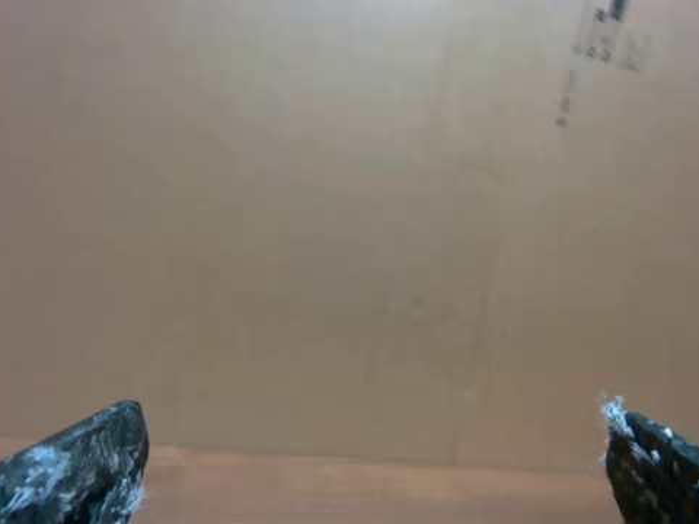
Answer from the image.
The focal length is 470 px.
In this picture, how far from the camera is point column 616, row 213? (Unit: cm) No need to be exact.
67 centimetres.
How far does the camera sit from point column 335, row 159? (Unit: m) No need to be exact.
0.60 metres.
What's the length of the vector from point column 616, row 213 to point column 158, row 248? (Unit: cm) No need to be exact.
63 centimetres.
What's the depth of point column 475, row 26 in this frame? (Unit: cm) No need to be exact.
60 centimetres.
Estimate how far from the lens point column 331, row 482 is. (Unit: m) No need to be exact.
0.59 metres.
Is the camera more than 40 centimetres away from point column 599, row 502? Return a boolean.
True
